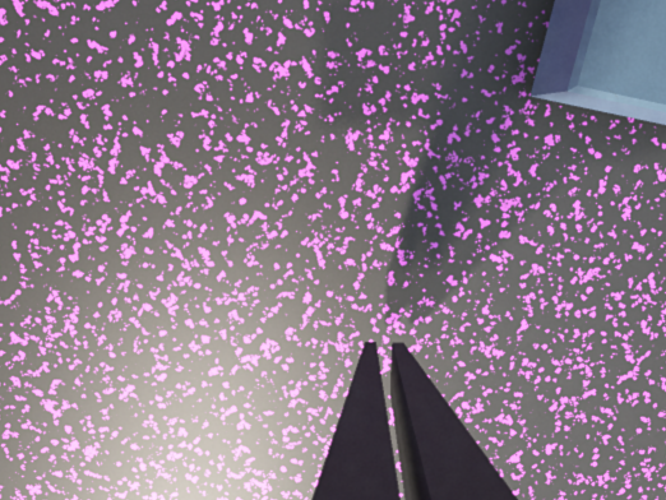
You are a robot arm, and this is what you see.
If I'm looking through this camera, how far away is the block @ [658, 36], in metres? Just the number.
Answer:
0.119
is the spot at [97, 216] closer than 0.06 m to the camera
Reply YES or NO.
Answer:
NO.
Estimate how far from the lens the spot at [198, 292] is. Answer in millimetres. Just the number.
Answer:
160
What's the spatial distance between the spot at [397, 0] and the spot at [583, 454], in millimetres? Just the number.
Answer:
150
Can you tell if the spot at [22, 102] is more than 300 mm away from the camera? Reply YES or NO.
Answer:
NO.
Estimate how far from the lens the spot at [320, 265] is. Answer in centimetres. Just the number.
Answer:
15.8
